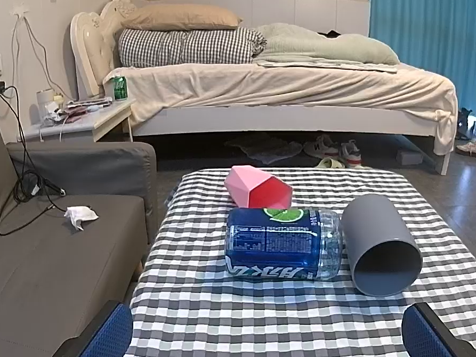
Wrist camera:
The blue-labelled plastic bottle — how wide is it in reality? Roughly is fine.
68 millimeters
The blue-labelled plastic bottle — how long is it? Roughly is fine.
110 millimeters
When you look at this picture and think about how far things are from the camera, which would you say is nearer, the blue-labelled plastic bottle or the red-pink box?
The blue-labelled plastic bottle
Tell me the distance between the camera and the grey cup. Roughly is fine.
339 millimeters
